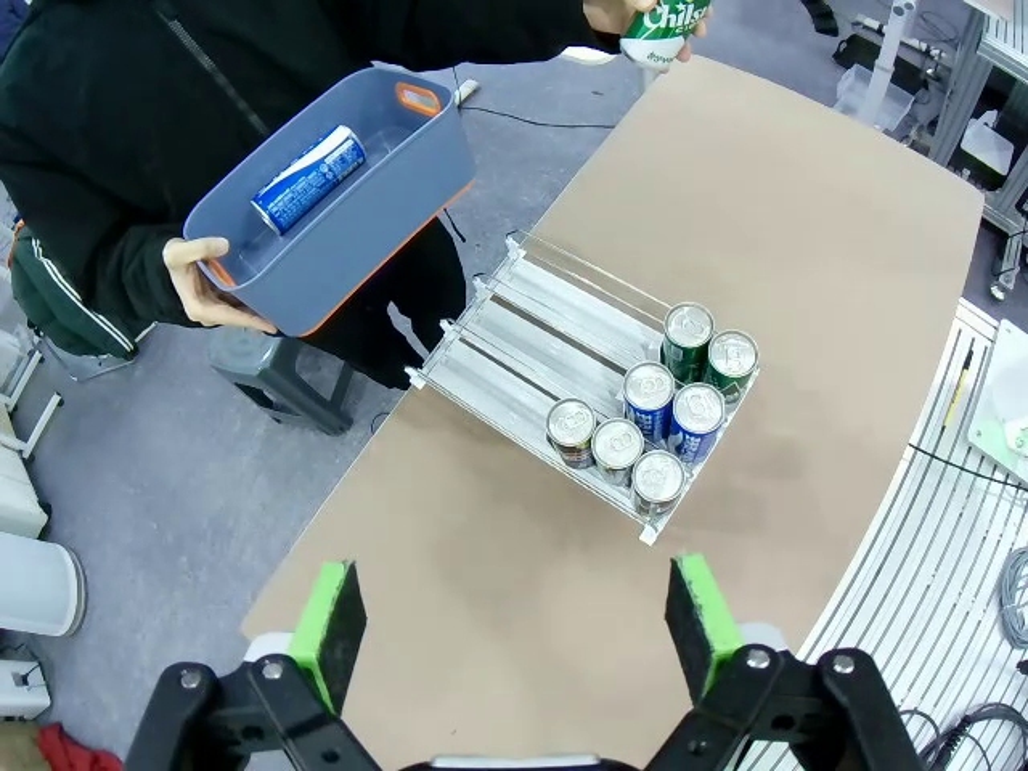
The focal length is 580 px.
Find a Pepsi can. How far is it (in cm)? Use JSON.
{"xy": [697, 413], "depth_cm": 53.8}
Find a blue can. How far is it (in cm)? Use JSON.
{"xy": [333, 156], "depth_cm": 57.6}
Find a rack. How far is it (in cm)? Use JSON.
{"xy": [551, 330], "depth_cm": 75.4}
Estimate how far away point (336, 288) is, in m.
0.577
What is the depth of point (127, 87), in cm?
47.1
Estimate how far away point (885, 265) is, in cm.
68.6
